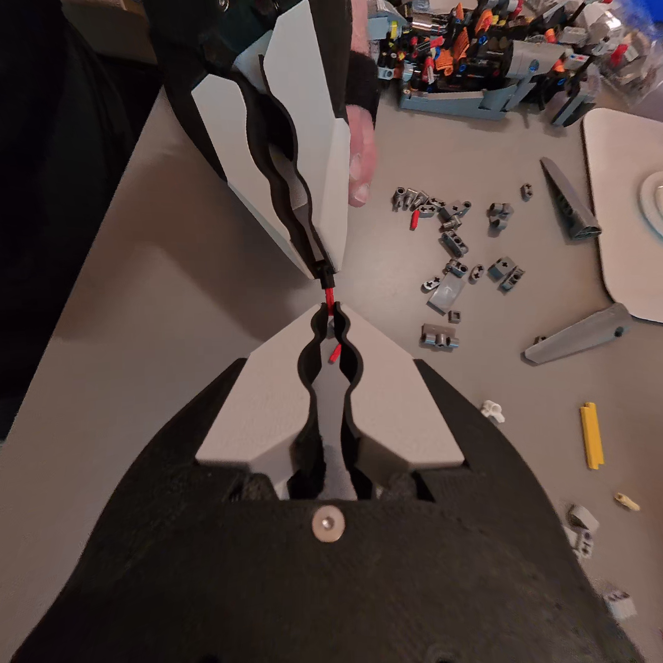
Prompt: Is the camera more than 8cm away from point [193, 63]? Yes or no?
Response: yes

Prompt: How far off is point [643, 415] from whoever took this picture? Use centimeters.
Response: approx. 20.2cm

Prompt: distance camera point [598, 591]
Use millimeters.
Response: approx. 167mm

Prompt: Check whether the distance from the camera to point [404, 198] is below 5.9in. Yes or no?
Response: no

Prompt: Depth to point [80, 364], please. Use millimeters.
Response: approx. 169mm

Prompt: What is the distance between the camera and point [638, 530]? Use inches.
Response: approx. 7.1in

